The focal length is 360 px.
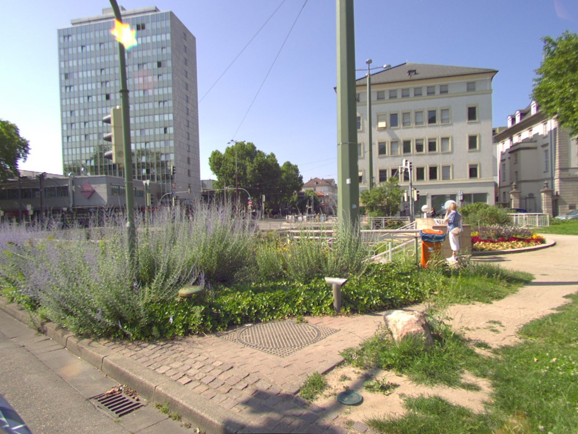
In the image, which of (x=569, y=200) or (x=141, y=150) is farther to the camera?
(x=141, y=150)

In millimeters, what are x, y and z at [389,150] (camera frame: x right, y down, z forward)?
(13691, -8849, 49918)

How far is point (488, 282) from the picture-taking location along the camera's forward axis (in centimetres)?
657

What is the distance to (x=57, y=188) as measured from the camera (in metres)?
61.5

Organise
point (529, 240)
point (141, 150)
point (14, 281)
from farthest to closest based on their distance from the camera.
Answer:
point (141, 150) → point (529, 240) → point (14, 281)

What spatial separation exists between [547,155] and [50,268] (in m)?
58.8

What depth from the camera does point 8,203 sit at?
207 ft

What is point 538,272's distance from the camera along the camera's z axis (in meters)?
8.02

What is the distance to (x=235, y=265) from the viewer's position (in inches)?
251

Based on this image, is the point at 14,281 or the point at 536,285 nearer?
the point at 14,281

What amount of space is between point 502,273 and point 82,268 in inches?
290

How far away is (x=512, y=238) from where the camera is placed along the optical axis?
13.6 meters

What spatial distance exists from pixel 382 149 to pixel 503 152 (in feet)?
81.1

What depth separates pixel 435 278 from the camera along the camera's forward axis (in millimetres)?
6303

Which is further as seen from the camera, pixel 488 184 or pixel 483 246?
pixel 488 184

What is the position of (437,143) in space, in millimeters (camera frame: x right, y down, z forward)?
(19745, -9509, 48750)

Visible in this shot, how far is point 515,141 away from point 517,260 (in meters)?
57.7

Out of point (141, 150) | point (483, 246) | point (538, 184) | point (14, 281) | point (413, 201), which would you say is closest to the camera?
point (14, 281)

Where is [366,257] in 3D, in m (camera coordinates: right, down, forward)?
(1.25, 0.64, 5.89)

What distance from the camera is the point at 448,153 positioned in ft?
159

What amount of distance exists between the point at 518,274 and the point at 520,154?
54.1 meters

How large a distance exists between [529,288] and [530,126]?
188 feet

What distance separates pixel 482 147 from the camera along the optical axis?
4775 cm
